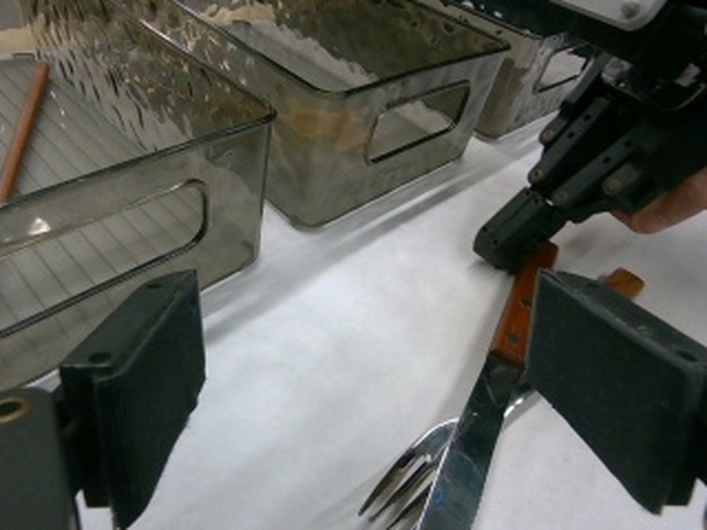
[request] Which one's further back, the spot at (x=219, y=135) or the spot at (x=637, y=179)?
[reply] It's the spot at (x=637, y=179).
[request] What's nearer the camera in this picture, the spot at (x=487, y=431) or the spot at (x=38, y=179)?
[reply] I'd say the spot at (x=487, y=431).
[request] What is the distance between the camera and the spot at (x=288, y=230)?
[reply] Depth: 0.247 meters.
[request] What's the camera depth reading for the spot at (x=339, y=394)?
[reply] 0.185 meters, roughly.
[request] So how far away from us is the spot at (x=429, y=173) in this picture?
[reply] 0.310 meters from the camera.
